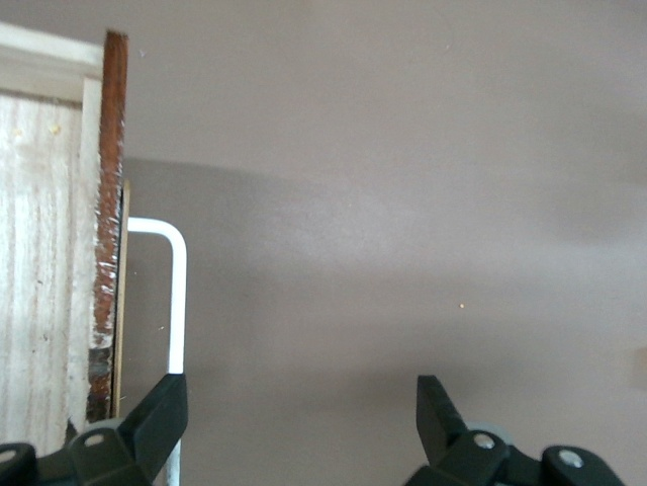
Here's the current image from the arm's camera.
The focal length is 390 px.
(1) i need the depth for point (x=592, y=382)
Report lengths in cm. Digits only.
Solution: 50.6
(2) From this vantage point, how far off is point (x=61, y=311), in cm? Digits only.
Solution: 21.4
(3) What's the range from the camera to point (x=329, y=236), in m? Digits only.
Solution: 0.390
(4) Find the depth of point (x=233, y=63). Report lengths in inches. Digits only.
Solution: 14.5
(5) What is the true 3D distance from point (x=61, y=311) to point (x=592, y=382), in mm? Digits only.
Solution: 590
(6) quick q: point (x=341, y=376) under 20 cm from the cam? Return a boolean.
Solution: false
